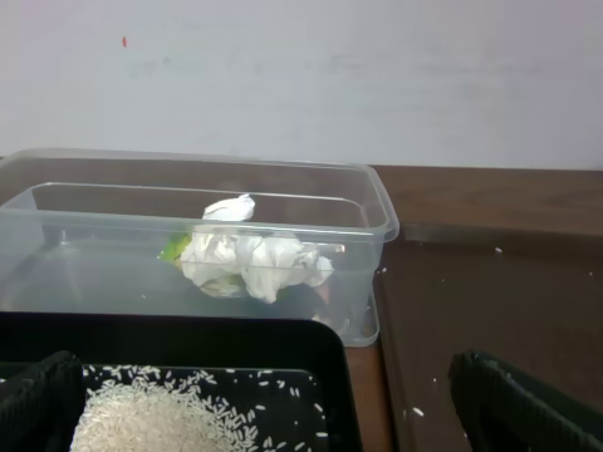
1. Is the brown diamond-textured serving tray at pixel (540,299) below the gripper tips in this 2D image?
no
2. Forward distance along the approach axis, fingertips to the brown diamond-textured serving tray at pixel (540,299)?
22.5 cm
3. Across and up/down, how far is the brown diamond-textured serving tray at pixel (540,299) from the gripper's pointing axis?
right: 24.5 cm, down: 14.4 cm
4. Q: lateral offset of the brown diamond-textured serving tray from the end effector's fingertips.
right: 24.5 cm
